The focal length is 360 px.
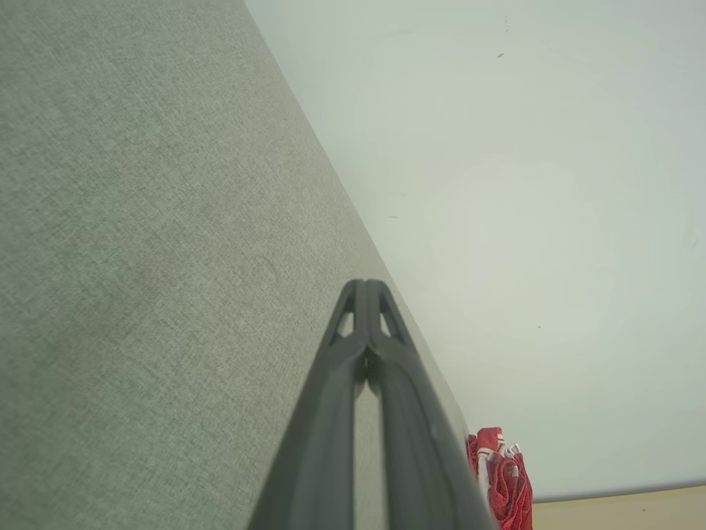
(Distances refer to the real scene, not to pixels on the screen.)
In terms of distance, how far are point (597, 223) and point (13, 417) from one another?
751mm

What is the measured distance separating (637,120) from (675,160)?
10.0 cm

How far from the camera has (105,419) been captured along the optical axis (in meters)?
0.13

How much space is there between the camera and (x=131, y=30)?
0.597 feet

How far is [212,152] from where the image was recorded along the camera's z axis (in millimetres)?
215

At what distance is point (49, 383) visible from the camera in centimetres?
11.5

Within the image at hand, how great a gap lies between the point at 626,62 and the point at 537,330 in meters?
0.52

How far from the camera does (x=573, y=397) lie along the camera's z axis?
89.6 centimetres

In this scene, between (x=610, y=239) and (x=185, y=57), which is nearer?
(x=185, y=57)

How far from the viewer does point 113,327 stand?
0.14 m

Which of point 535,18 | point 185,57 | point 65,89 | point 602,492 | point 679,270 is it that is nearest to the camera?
point 65,89

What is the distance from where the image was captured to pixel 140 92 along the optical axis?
0.18 meters

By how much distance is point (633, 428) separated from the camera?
37.57 inches

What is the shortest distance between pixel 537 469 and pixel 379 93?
119.4 centimetres

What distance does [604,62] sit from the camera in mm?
475

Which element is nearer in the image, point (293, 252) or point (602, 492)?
point (293, 252)

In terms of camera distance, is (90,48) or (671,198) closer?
(90,48)

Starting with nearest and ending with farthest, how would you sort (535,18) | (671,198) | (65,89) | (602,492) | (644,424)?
(65,89) < (535,18) < (671,198) < (644,424) < (602,492)

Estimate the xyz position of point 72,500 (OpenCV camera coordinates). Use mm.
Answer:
(-93, 78, 113)

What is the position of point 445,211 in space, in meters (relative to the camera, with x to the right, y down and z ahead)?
(0.163, -0.095, 0.635)

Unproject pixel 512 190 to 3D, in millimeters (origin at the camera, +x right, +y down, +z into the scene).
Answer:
(269, -126, 599)

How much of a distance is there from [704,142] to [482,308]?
452 mm

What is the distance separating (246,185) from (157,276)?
98 mm
